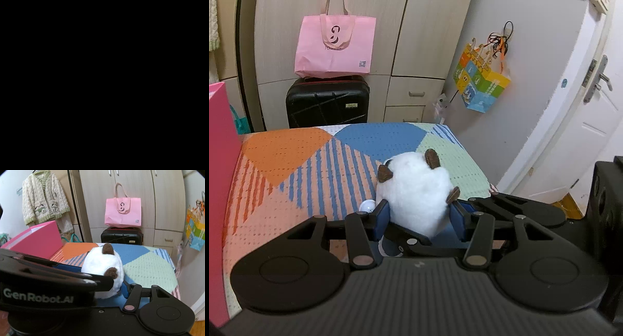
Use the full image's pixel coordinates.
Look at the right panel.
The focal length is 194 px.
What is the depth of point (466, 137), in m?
0.942
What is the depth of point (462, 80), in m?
0.776
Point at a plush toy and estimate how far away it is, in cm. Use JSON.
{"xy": [416, 191], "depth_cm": 15.0}
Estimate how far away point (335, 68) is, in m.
0.638
